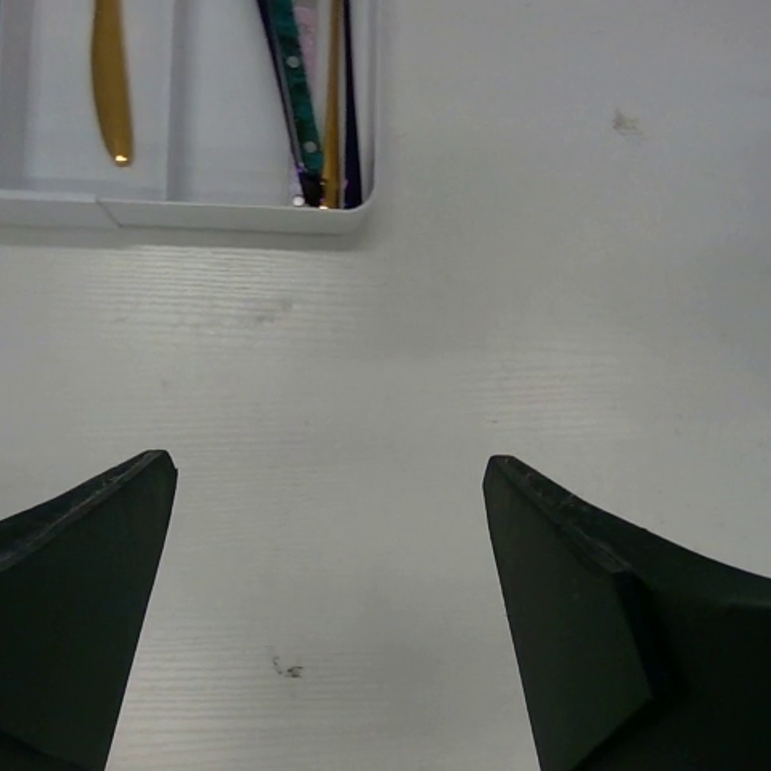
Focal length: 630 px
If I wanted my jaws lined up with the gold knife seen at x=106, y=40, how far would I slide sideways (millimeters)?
Just about 124 mm left.
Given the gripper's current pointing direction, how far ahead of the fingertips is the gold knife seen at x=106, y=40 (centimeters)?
Roughly 26.7 cm.
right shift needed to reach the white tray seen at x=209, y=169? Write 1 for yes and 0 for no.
0
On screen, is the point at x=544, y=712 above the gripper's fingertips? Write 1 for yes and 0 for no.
0.
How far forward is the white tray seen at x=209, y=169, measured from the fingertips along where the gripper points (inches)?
About 8.7 in along the axis.
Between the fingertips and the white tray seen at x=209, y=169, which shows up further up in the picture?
The white tray seen at x=209, y=169 is further up in the picture.
